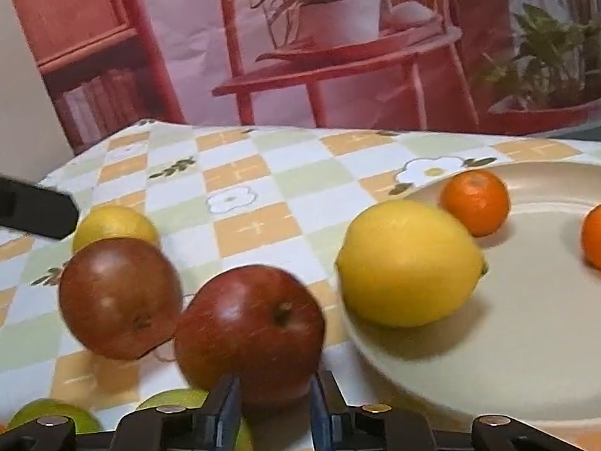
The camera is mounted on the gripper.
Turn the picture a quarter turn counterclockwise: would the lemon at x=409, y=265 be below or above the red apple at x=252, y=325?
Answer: above
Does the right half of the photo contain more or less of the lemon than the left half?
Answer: more
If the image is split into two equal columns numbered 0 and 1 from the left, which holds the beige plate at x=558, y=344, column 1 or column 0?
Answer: column 1
